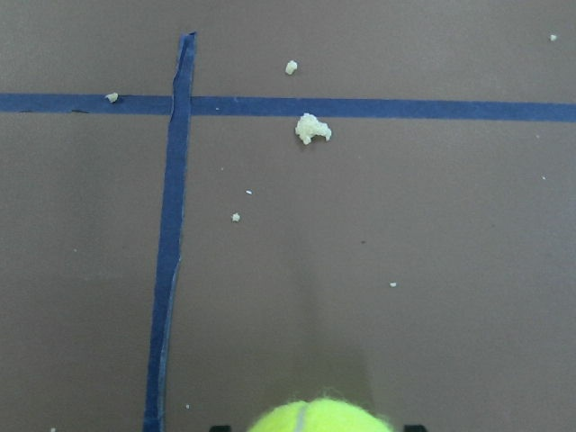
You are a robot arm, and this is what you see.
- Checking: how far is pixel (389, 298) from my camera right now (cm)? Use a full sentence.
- The range from the camera to pixel (389, 298) is 17.9 centimeters.
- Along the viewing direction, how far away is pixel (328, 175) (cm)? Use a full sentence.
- The depth of pixel (328, 175) is 19.2 centimeters.
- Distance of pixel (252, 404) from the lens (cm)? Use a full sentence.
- Seen from the camera, pixel (252, 404) lies at a depth of 16.7 centimeters.
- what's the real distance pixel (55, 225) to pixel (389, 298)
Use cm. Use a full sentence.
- Pixel (55, 225) and pixel (389, 298) sit about 14.8 centimeters from each other.
